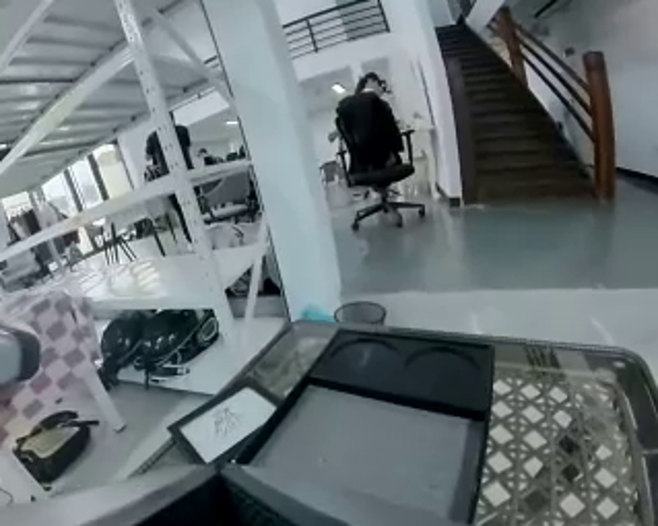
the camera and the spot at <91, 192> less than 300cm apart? No.
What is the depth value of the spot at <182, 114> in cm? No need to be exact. That's 590cm.
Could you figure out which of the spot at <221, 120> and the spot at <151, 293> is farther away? The spot at <221, 120> is farther.
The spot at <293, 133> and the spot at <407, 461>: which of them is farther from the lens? That would be the spot at <293, 133>.
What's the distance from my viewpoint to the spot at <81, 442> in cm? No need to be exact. 95cm from the camera.
